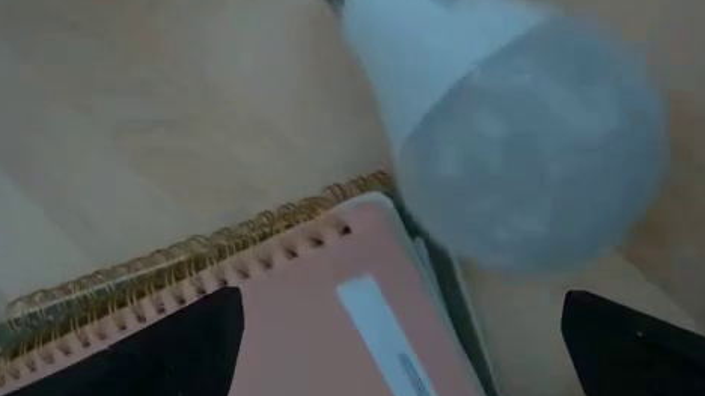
the point at (315, 33) farther than the point at (615, 327) by ... 71 mm
measured depth of the point at (54, 228) ... 195 mm
direct distance the point at (350, 122)–the point at (653, 42) ... 89 mm
the point at (350, 122) depth (from camera) ... 159 mm
lens-to-point at (653, 42) distance ... 135 mm
range the point at (315, 33) to the point at (520, 335) ... 118 mm
sensor-to-point at (520, 335) distance ... 156 mm
